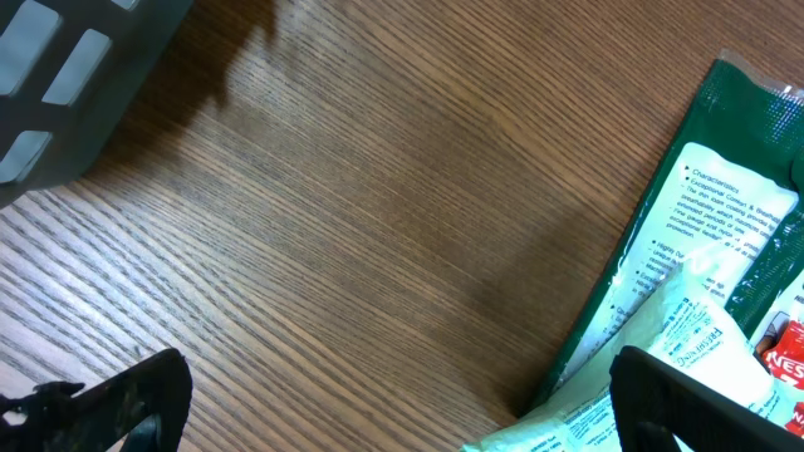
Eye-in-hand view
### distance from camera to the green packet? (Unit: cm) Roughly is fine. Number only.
18

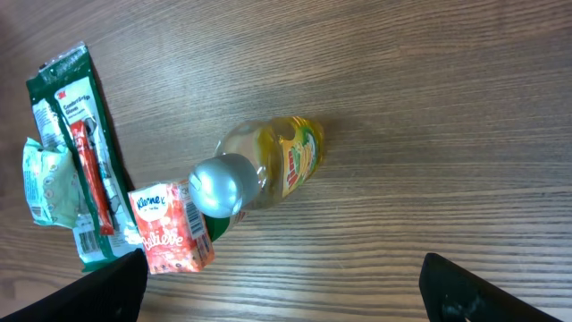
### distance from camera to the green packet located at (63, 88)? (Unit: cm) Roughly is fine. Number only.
38

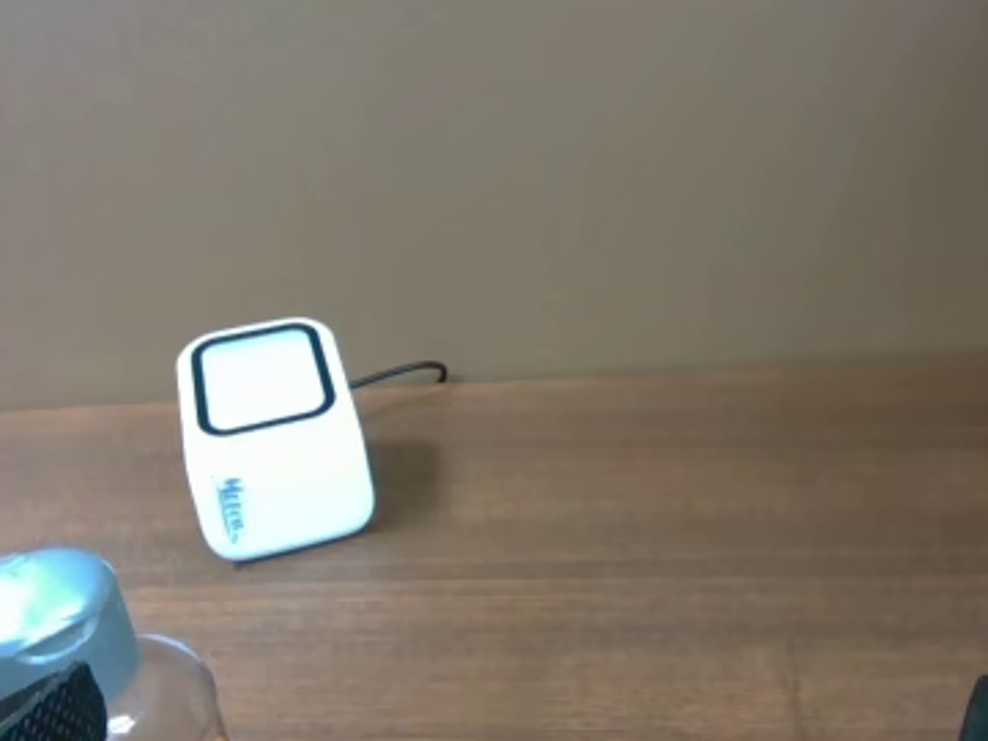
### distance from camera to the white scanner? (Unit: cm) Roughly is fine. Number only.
45

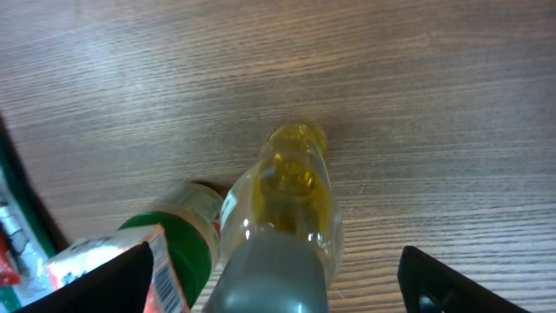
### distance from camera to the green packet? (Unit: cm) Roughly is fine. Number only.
25

